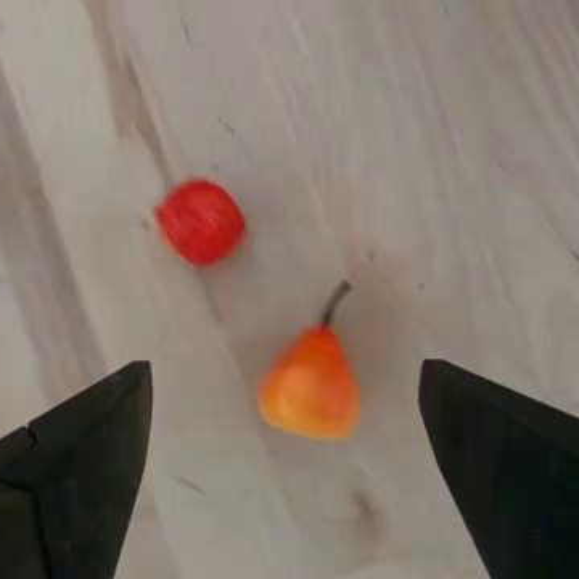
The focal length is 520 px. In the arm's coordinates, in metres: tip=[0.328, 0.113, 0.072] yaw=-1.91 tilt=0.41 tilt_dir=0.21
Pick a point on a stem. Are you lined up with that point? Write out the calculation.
Stem: at (344, 288)
Where the gripper would land: (307, 348)
Offset right in the picture ≈ 0.011 m
Offset up in the picture ≈ 0.019 m
Picture right, in the arm's axes = (cos(yaw), sin(yaw)) = (cos(-1.91), sin(-1.91)) = (-0.333, -0.943)
Picture up, in the arm's axes = (-sin(yaw), cos(yaw)) = (0.943, -0.333)
Move = offset right · picture right + offset up · picture up = 0.011 · (-0.333, -0.943) + 0.019 · (0.943, -0.333) = (0.014, -0.017) m
Target = tip + move = (0.328, 0.113) + (0.014, -0.017) = (0.342, 0.096) m
Distance to move = √(0.014² + (-0.017)²) = 0.022 m
Lined up (within 0.02 m)? 0.022 ≥ 0.02, so no
